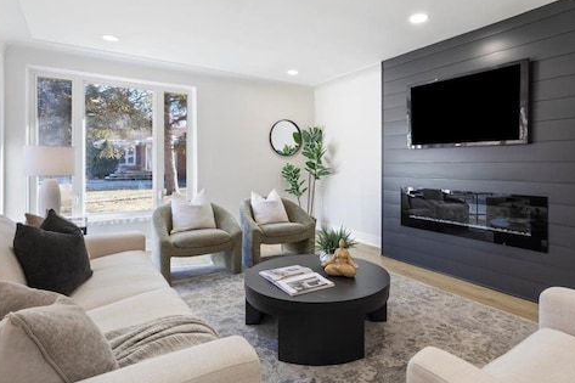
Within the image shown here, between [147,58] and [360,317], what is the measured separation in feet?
12.8

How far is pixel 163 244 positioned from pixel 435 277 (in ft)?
8.69

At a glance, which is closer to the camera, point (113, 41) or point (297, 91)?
point (113, 41)

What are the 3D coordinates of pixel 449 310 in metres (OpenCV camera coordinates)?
(1.27, 0.92, 2.74)

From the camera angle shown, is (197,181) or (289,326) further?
(197,181)

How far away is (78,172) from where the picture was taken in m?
4.49

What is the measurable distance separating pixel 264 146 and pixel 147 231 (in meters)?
2.05

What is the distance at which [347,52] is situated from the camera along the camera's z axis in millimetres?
4037

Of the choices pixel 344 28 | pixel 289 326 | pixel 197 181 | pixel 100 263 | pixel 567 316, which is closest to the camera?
pixel 567 316

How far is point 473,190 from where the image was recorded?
10.7ft

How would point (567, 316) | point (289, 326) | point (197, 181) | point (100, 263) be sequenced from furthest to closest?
point (197, 181), point (100, 263), point (289, 326), point (567, 316)

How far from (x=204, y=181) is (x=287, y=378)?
358cm

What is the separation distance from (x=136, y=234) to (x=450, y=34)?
3462 millimetres

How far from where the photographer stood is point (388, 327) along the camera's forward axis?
8.19 feet

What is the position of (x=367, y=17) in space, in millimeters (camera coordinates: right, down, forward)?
(720, -1554, 3000)

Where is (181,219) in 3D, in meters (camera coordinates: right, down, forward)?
(-1.08, 0.28, 3.82)

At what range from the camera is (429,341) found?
2.29 m

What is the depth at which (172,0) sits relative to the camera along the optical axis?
2808 mm

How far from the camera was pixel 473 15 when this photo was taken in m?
2.87

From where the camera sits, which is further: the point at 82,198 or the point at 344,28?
the point at 82,198

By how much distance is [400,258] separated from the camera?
4.15 m

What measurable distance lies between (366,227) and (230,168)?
219cm

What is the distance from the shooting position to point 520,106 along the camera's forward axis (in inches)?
112
